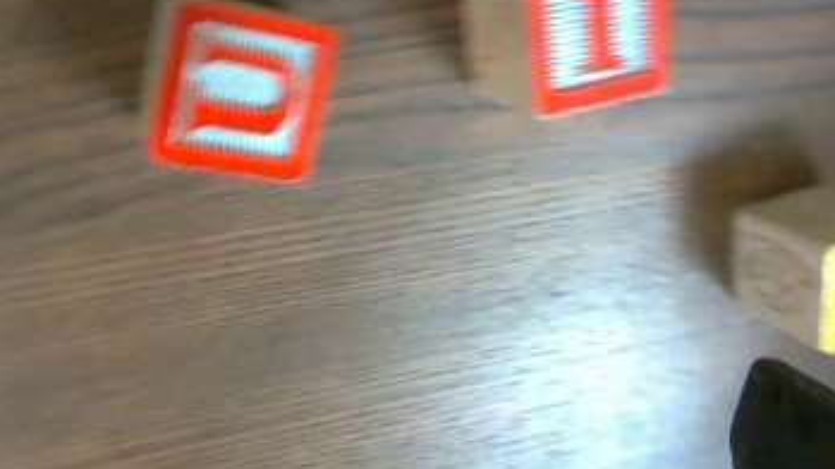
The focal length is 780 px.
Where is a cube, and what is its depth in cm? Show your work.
Position in the image: (565, 3)
Edge pixels: (462, 40), (667, 21)
Size in the image = √((667 - 462)² + (40 - 21)²) = 206 px
True size ≈ 4.3 cm
Distance = focal length · true size / size in the image = 780 · 4.3 / 206 = 16.3 cm
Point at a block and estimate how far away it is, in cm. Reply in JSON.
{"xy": [831, 252], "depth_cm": 18.5}
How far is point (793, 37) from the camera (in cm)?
20.2
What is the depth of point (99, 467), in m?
0.187
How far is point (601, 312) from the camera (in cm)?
21.1
